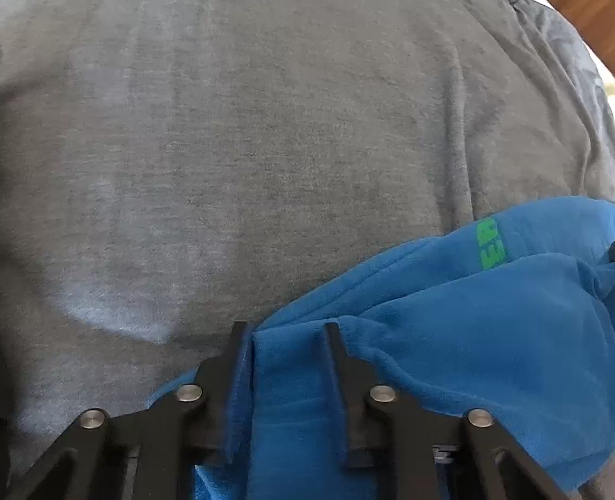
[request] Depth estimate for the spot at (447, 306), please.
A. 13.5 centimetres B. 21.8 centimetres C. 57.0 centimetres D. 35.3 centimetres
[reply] A
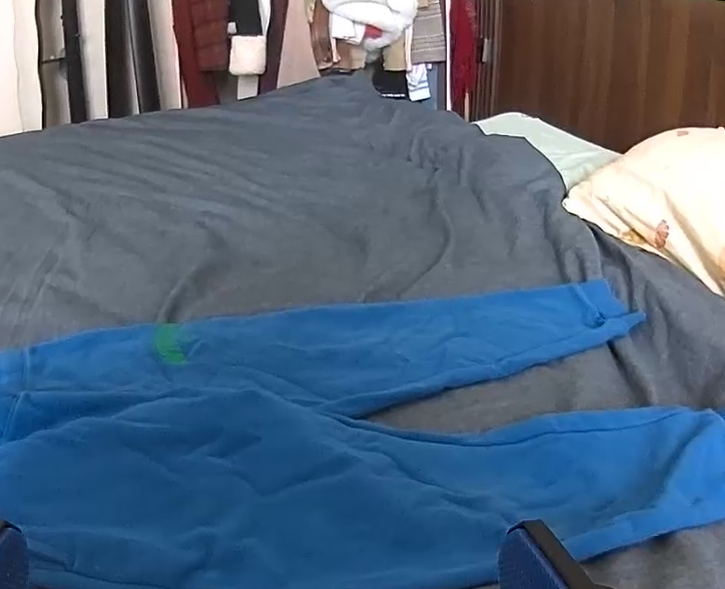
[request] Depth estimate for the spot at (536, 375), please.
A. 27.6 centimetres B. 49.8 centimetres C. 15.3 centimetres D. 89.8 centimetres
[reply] B
